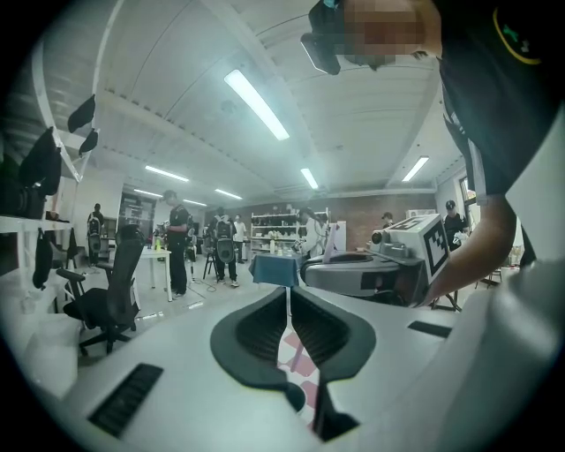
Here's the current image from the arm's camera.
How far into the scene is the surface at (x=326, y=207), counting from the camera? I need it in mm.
4322 millimetres from the camera.

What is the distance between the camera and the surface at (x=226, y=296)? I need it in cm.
Roughly 197.6 centimetres from the viewpoint.

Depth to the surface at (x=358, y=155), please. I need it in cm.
Close to 260.8 centimetres.

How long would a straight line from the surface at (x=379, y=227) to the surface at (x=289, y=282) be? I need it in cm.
Around 392.0 centimetres.

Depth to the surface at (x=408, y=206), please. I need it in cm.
Estimated at 357.2 centimetres.

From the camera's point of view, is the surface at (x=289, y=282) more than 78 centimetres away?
yes

